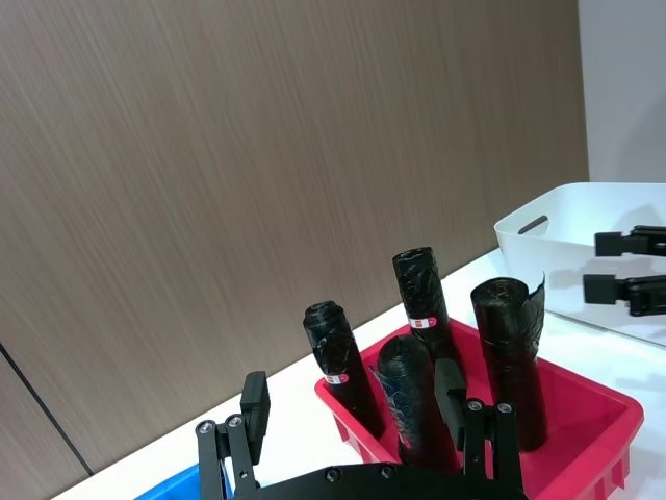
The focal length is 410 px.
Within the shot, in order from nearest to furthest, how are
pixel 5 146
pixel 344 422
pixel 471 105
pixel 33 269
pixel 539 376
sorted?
1. pixel 539 376
2. pixel 344 422
3. pixel 5 146
4. pixel 33 269
5. pixel 471 105

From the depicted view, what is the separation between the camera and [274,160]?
0.553 metres

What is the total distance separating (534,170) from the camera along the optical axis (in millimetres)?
777

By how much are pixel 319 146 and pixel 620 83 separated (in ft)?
1.909

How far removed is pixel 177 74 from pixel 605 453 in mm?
548

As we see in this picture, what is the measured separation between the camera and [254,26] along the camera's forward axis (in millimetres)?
511

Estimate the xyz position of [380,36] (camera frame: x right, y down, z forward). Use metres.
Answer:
(0.065, -0.298, 0.587)

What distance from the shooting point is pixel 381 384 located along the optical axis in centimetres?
29.8

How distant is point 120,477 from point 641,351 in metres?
0.623

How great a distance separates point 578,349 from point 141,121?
57.4 centimetres

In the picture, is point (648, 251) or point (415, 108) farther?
point (415, 108)

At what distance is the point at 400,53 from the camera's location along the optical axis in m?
0.606

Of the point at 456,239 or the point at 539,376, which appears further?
the point at 456,239

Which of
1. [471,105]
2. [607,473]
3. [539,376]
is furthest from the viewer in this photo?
[471,105]

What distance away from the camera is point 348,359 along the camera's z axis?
399 mm

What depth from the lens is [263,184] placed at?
0.553 metres

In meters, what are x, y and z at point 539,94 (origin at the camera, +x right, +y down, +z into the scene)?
(0.374, -0.274, 0.744)

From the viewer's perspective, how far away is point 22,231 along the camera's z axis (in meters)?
0.443

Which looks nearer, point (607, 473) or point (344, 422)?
point (607, 473)

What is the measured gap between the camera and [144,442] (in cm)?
53.8

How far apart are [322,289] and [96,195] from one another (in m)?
0.321

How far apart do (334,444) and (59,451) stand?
0.338m

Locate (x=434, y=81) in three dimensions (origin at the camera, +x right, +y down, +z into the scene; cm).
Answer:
(15.6, -25.5, 64.0)
